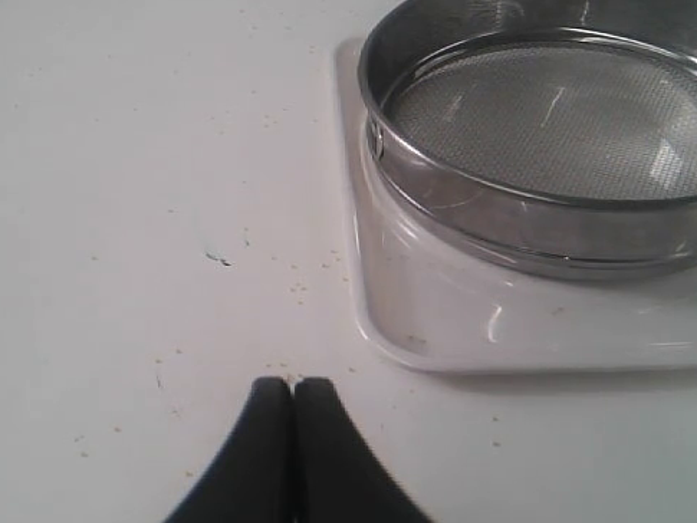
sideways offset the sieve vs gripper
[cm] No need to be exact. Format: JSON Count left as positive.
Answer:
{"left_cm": -15}
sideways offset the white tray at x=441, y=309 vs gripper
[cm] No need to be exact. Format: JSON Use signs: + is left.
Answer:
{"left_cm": -7}
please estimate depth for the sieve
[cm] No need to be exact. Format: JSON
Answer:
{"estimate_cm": 39}
